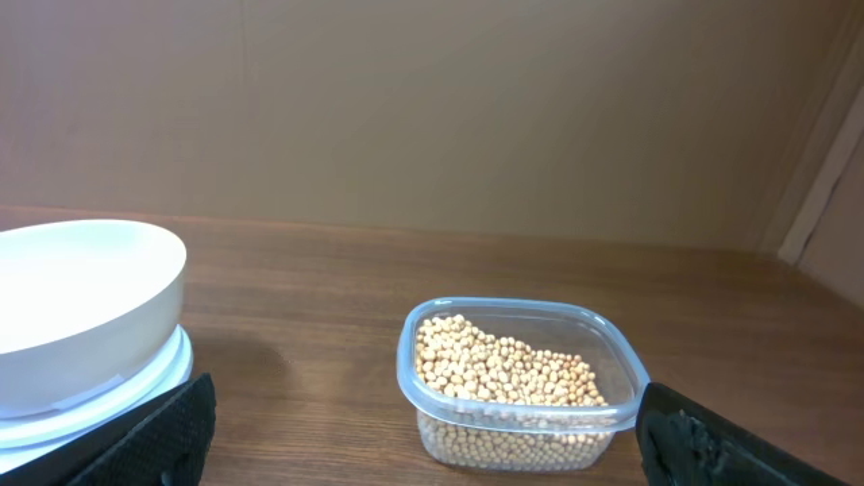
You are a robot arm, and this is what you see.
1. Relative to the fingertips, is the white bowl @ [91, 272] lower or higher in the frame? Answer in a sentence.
In the frame, the white bowl @ [91, 272] appears higher than the fingertips.
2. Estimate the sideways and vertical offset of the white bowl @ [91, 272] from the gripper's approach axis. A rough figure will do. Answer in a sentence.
It's 27 centimeters to the left and 9 centimeters down in the gripper's frame.
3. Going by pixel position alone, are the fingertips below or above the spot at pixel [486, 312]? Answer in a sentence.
In the image, the fingertips are below the spot at pixel [486, 312].
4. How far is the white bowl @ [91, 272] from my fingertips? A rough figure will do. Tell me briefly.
approx 37 centimeters
